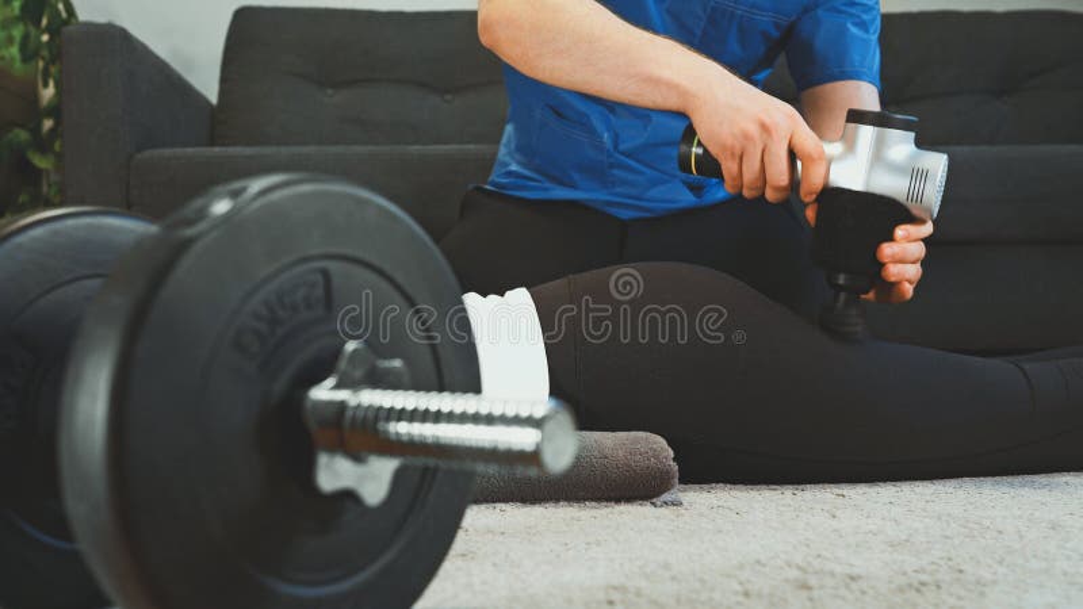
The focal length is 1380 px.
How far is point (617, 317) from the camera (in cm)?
144.7
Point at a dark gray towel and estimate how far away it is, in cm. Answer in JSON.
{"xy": [593, 472], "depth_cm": 139.1}
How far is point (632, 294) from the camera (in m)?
1.466
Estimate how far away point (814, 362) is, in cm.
145.5
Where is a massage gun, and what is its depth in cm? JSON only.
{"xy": [857, 202], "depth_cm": 141.6}
